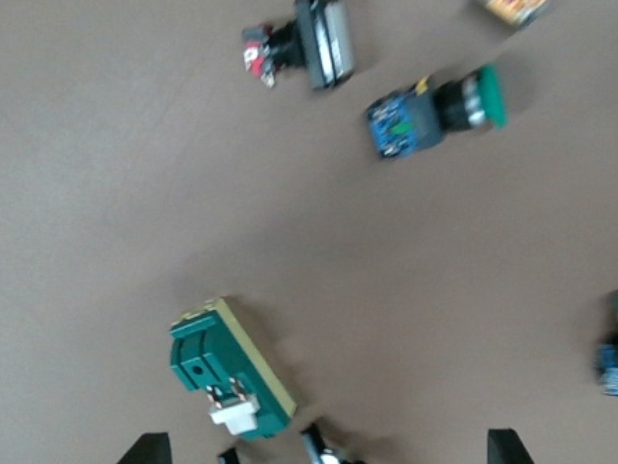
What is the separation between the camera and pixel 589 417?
0.405 meters

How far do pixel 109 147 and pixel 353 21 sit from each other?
0.647 ft

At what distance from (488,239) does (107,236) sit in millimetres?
289

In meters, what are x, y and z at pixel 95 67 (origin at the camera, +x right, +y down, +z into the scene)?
(-0.142, -0.110, 0.377)

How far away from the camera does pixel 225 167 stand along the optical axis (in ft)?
1.265

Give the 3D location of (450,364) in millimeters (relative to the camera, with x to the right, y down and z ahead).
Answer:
(112, 105, 413)

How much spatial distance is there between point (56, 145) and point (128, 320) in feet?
0.499

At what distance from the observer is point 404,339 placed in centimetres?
41.3

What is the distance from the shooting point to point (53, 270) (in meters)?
0.462

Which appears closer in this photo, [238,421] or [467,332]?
[467,332]

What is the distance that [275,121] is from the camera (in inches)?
14.27

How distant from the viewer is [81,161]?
0.411 m

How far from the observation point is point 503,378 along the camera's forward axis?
408mm

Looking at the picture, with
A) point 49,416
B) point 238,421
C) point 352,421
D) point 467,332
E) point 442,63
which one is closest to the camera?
point 442,63

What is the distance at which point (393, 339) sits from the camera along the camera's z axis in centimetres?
41.6

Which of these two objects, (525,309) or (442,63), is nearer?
(442,63)

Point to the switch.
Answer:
[231,367]

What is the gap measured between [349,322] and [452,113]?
0.613 feet
